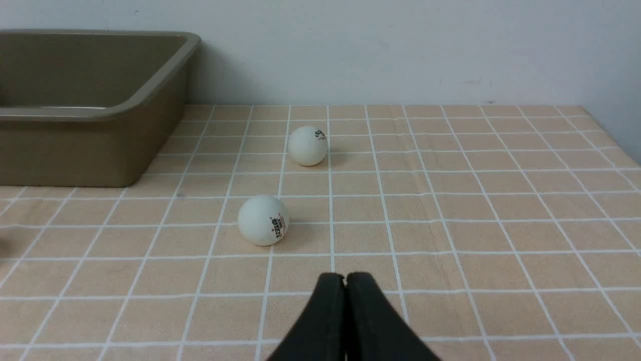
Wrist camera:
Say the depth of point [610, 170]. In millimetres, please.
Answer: 464 mm
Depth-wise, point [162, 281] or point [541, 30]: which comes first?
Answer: point [162, 281]
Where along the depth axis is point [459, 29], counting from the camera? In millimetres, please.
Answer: 530 mm
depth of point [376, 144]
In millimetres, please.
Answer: 497 mm
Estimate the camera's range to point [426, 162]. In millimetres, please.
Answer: 468 mm
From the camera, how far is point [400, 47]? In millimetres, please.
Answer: 544 mm
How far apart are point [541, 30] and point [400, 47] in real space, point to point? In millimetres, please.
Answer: 163 mm
